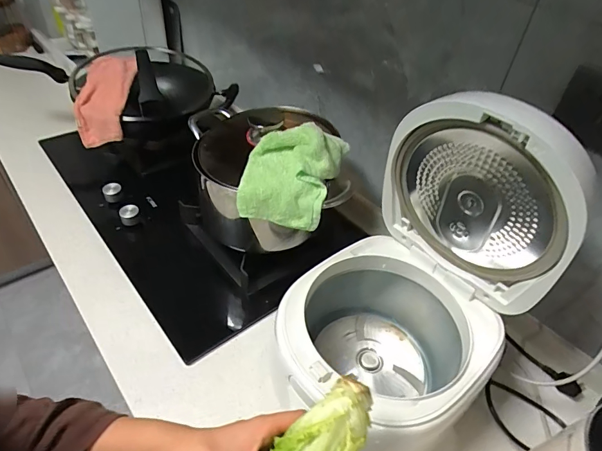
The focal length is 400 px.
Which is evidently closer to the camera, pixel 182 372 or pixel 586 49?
pixel 586 49

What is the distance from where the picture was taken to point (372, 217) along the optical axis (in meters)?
0.810

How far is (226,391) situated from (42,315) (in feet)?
4.276

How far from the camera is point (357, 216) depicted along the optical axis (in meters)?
0.796

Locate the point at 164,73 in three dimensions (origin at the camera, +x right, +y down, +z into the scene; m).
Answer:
(-0.361, -0.404, 1.064)

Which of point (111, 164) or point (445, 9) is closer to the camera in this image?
point (445, 9)

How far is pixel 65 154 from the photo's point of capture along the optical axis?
1057mm

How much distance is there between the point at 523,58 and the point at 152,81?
0.893 metres

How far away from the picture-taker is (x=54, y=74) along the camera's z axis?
0.945 meters

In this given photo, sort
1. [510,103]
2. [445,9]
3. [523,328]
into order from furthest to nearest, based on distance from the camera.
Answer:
1. [523,328]
2. [445,9]
3. [510,103]

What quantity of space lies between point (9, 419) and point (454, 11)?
718 mm

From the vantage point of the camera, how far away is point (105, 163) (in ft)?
3.454

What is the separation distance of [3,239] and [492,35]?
1732 millimetres

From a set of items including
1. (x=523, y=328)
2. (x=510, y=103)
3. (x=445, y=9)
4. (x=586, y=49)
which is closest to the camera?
(x=510, y=103)

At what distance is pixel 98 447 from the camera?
33.7 cm

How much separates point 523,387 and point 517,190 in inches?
12.78

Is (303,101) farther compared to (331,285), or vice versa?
(303,101)

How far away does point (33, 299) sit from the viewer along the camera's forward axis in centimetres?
157.2

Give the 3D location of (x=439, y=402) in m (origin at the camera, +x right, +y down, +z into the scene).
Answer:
(0.155, 0.198, 0.448)

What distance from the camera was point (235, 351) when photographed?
0.648 m

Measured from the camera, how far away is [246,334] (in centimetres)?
67.0

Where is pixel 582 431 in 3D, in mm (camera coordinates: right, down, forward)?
(261, 191, 372)

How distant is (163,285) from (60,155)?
456mm
